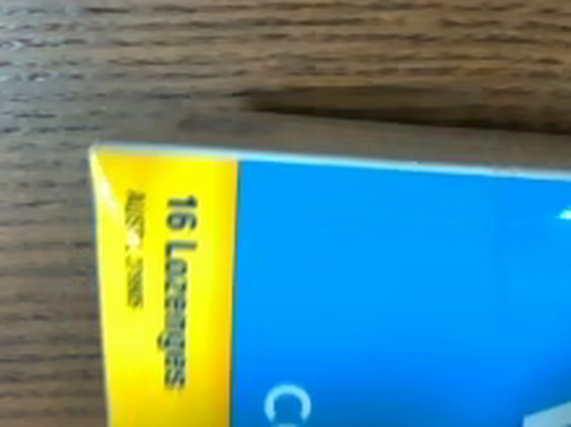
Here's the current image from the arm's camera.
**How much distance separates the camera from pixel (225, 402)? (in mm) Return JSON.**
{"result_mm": 82}

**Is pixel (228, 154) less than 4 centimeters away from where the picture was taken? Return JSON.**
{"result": false}

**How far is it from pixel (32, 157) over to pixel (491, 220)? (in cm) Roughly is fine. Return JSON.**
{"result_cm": 7}

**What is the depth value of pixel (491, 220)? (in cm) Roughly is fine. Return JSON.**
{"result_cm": 7}

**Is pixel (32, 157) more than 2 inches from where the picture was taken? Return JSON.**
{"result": true}

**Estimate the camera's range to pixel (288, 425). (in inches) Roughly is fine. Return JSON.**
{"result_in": 3}

